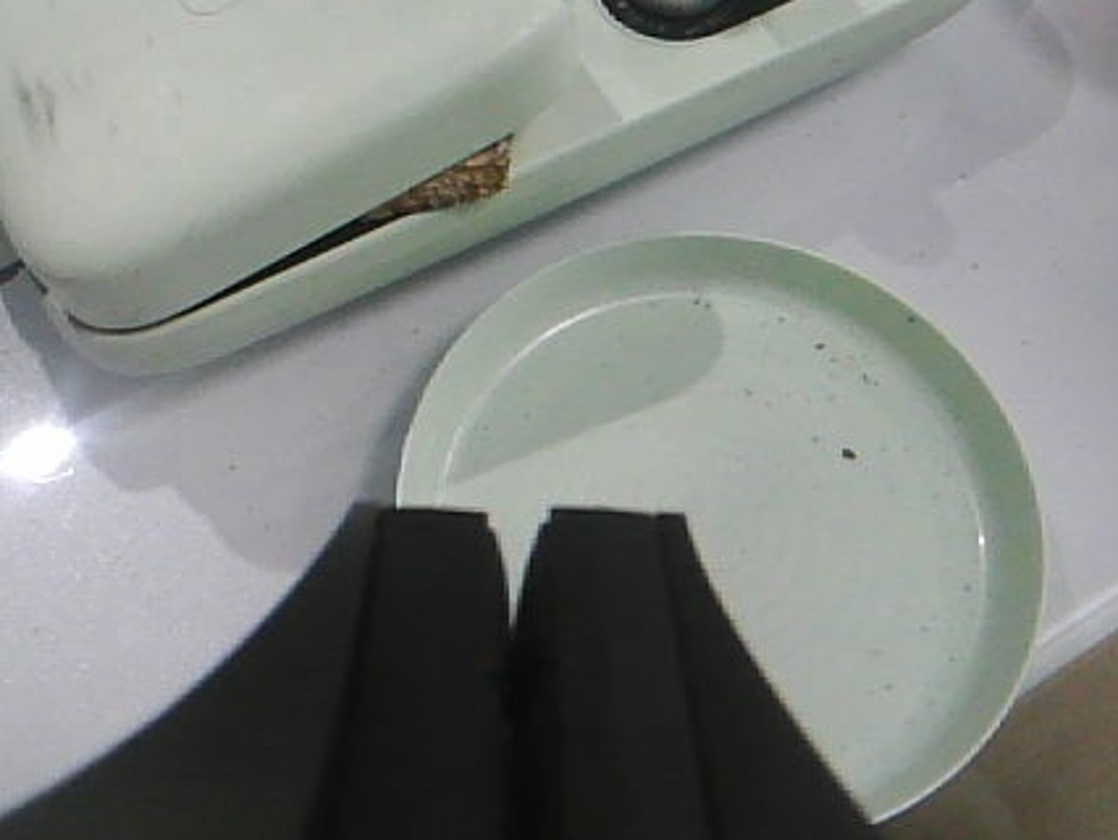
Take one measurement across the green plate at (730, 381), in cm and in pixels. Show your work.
True size ≈ 18.1 cm
Edge pixels: (501, 301), (1027, 653)
Size in the image = √((1027 - 501)² + (653 - 301)²) = 633 px
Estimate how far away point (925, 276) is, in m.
0.433
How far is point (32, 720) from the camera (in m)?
0.359
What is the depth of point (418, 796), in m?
0.078
